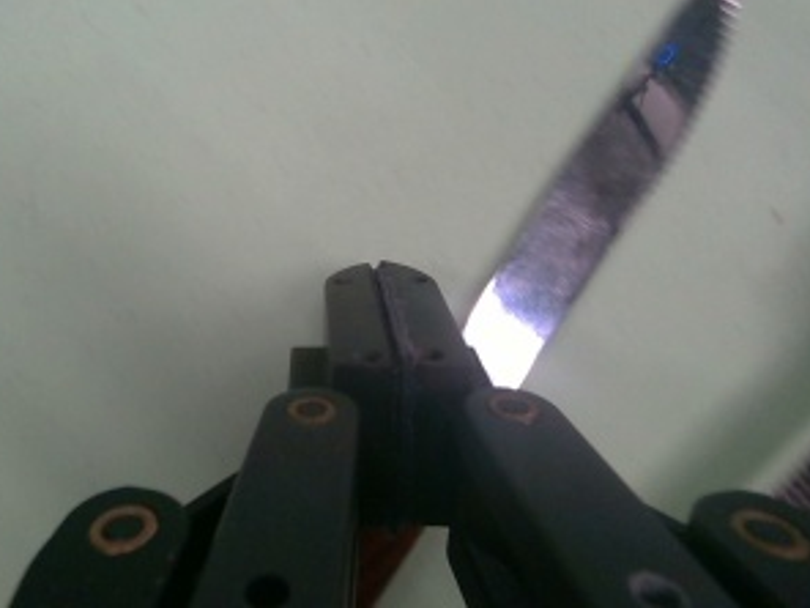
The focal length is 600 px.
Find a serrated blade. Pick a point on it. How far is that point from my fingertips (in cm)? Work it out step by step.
Where the fingertips would meet: pixel (365, 324), depth ~ 11.2 cm
Serrated blade: pixel (608, 176), depth ~ 11.2 cm
Ahead = object depth - fingertip depth = 11.2 - 11.2 = 0.0 cm
Right of the fingertips ~ 4.6 cm
Down from the fingertips ~ -2.8 cm
Distance = sqrt(ahead**2 + right**2 + down**2) = sqrt(0.0**2 + 4.6**2 + (-2.8)**2) = 5.4 cm
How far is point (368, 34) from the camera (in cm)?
12.1
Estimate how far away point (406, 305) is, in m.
0.09
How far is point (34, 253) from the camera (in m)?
0.12
